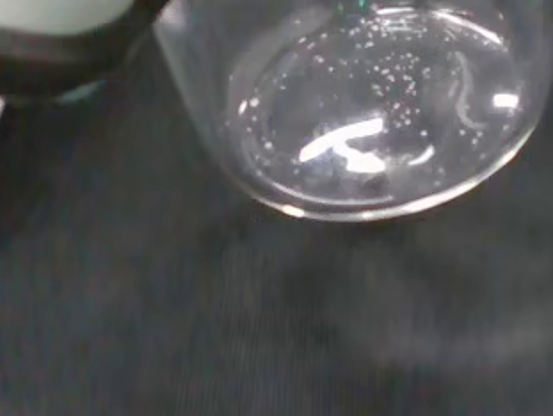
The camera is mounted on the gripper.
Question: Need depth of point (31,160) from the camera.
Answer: 18.4 cm.

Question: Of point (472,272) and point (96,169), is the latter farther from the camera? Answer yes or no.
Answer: Yes.

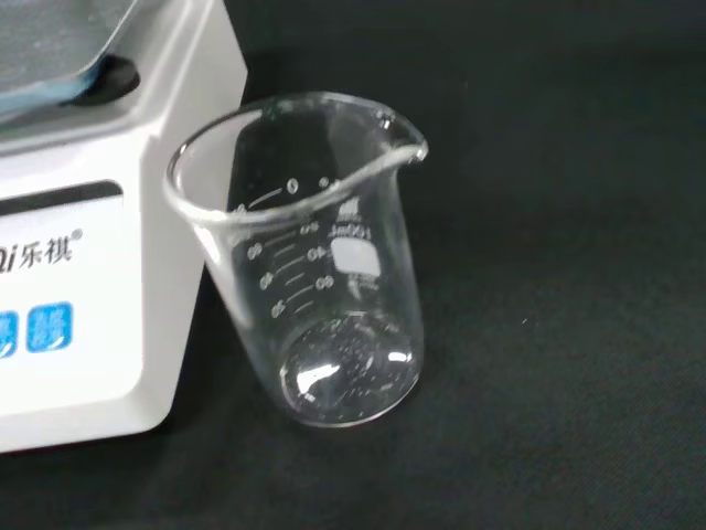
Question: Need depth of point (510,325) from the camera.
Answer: 20.5 cm.

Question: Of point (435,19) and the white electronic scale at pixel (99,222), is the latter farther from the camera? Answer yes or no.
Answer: No.

